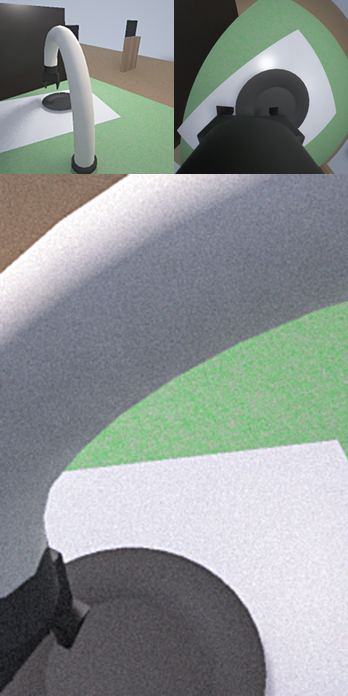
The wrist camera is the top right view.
Input: From where this photo was taken, how far away is the plate at column 274, row 95? Use cm.
Output: 22 centimeters.
Input: From this vantage point, how far off is pixel column 255, row 81? Use cm.
Output: 20 centimeters.
Input: Can you tell how far pixel column 282, row 12 is from the camera? Use cm.
Output: 20 centimeters.
Input: depth of pixel column 235, row 80
Use cm.
Output: 20 centimeters.
Input: please estimate depth for pixel column 283, row 61
Use cm.
Output: 21 centimeters.
Input: I want to know how far pixel column 325, row 38 is from the camera. Use cm.
Output: 23 centimeters.
